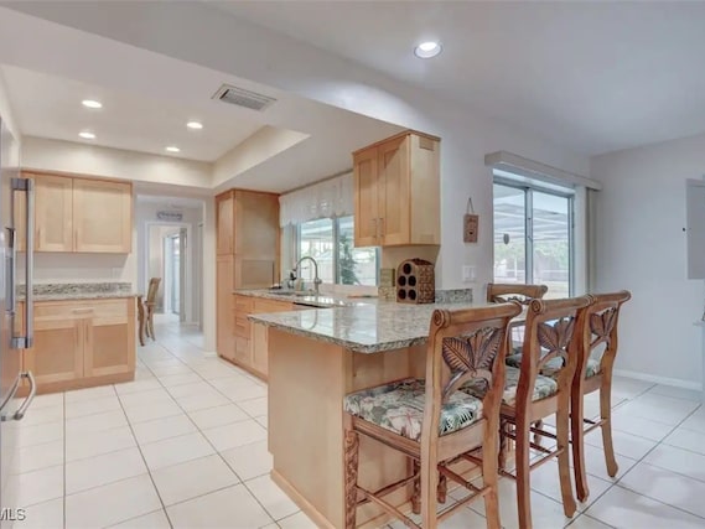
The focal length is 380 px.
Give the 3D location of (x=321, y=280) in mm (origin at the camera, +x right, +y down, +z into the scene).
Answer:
(-380, 192, 4597)

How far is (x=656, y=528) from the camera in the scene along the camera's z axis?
183 centimetres

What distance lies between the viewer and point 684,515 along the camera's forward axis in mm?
1930

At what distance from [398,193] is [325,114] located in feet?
2.53

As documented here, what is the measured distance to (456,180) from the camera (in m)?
3.00

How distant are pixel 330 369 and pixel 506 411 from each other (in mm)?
788

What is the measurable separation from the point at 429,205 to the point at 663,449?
222cm

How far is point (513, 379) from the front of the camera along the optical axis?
1.86 metres

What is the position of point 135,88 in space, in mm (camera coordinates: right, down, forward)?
(-1197, -970, 2061)

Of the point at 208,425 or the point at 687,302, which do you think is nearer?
the point at 208,425

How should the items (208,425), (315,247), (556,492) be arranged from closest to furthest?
(556,492), (208,425), (315,247)

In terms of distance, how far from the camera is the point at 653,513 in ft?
6.35

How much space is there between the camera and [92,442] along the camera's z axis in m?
2.56

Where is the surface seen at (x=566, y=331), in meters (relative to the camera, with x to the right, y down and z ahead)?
(0.97, 0.30, 1.80)

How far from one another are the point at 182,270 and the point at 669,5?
27.6 ft

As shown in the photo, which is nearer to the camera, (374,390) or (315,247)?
(374,390)

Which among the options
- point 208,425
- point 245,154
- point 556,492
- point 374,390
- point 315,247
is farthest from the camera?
point 315,247

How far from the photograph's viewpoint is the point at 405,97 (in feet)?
8.68

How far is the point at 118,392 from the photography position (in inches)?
144

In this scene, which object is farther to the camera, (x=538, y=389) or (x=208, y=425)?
(x=208, y=425)

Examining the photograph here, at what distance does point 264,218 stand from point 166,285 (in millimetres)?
6027

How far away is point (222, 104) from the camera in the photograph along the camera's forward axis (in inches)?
88.7

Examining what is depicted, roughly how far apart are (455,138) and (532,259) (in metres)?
2.07
